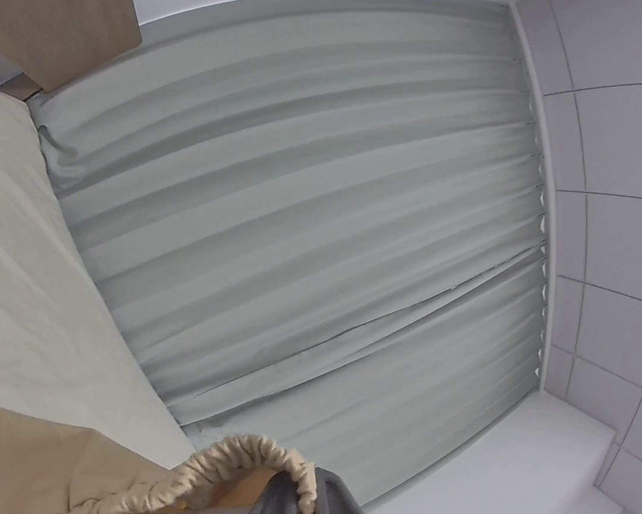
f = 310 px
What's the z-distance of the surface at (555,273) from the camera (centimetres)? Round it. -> I'd estimate 195 centimetres.
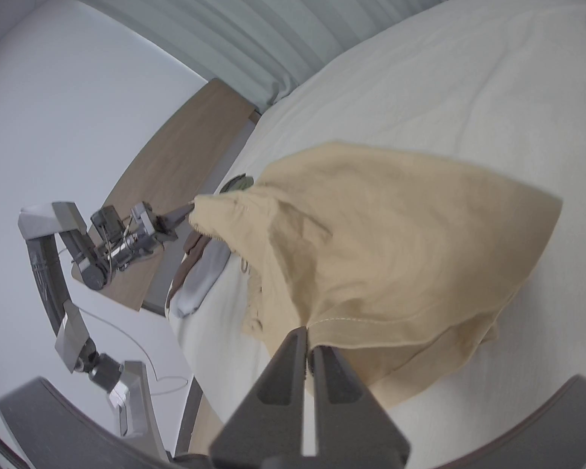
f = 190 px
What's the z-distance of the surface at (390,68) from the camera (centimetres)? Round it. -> I'd estimate 34 centimetres.
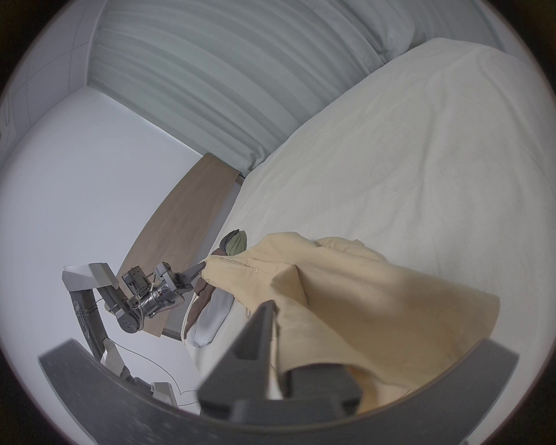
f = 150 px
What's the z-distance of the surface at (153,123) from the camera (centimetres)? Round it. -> I'd estimate 103 centimetres.
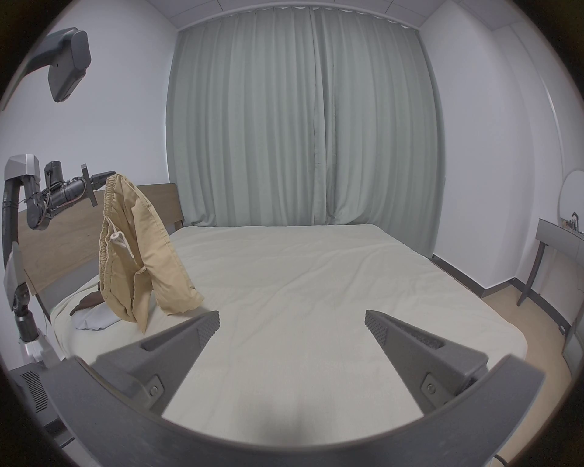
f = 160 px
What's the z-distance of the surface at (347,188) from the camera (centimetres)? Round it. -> I'd estimate 134 centimetres.
